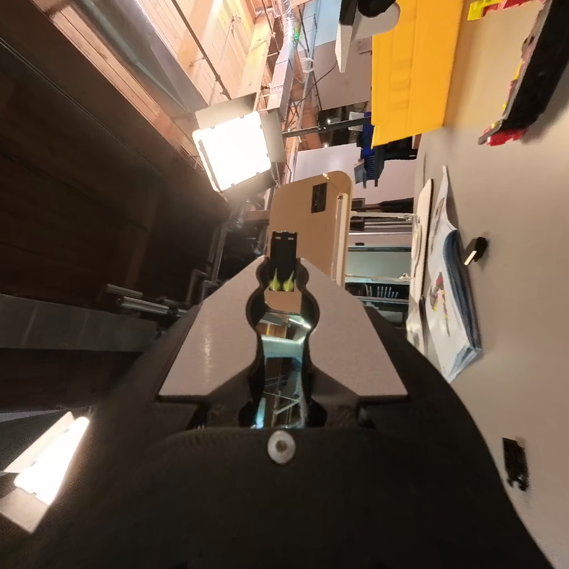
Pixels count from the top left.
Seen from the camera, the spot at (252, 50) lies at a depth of 474 cm.
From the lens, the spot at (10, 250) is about 187 cm away.
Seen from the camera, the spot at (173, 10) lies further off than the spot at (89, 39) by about 87 cm.
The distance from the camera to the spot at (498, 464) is 15 cm.
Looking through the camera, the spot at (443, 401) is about 6 cm away.
